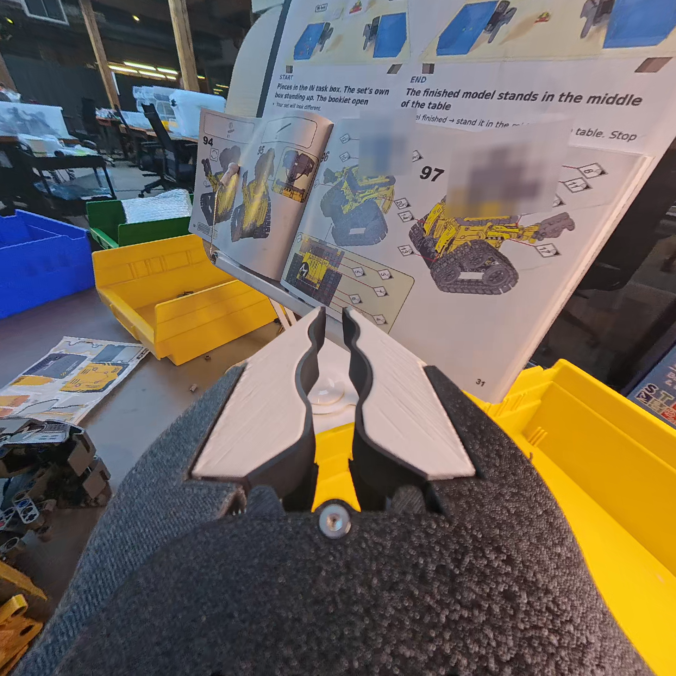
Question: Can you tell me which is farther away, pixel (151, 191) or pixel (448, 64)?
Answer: pixel (151, 191)

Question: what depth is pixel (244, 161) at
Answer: 274 mm

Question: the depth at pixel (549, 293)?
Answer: 134 mm

